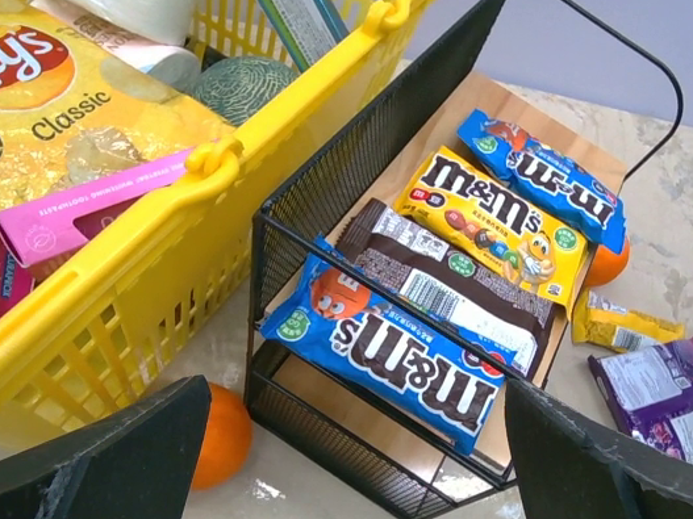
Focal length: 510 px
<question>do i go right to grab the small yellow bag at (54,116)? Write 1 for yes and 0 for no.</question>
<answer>0</answer>
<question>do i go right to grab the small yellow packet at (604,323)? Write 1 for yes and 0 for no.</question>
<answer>1</answer>
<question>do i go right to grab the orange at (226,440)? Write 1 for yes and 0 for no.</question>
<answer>0</answer>
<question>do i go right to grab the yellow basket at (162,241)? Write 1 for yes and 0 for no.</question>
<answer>0</answer>
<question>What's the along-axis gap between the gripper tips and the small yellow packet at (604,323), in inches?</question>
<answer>10.0 in</answer>
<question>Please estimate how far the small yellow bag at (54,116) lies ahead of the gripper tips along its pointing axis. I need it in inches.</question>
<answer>8.6 in</answer>
